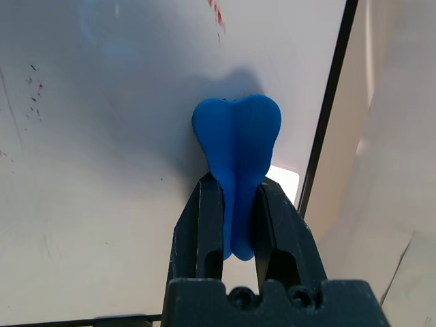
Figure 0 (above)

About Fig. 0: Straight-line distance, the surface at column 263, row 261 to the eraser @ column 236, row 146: 4.3 centimeters.
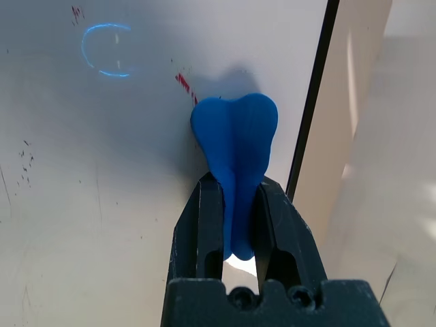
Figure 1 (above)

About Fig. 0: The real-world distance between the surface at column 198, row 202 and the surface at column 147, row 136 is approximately 4.9 centimeters.
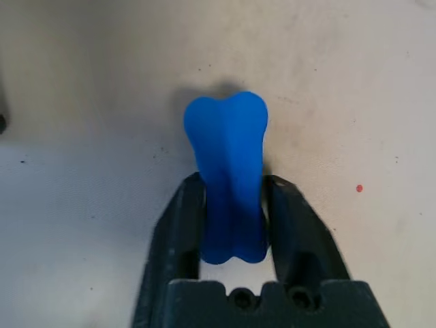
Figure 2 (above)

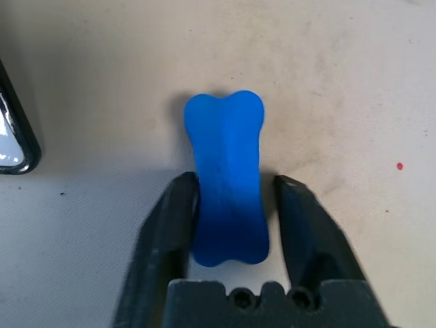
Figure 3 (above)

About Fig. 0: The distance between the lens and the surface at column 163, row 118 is 12.6 centimeters.
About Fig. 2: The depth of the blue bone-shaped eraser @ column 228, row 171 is 9.9 centimeters.
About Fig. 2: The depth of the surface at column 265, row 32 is 11.3 centimeters.
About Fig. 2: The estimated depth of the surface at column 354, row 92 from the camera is 11.6 centimeters.
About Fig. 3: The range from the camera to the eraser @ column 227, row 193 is 10.7 centimeters.
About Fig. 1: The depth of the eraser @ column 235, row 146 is 10.7 centimeters.
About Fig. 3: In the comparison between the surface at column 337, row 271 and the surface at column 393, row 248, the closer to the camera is the surface at column 337, row 271.
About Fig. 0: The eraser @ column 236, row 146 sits 10.4 centimeters from the camera.
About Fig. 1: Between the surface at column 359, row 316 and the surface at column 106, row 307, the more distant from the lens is the surface at column 106, row 307.
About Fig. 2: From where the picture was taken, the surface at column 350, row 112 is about 11.8 centimeters away.
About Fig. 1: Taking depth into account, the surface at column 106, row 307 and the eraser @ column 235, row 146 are 12.8 centimeters apart.
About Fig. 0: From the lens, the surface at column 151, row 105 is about 12.3 centimeters away.
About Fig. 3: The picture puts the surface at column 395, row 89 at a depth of 12.9 centimeters.
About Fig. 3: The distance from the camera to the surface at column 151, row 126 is 12.8 centimeters.
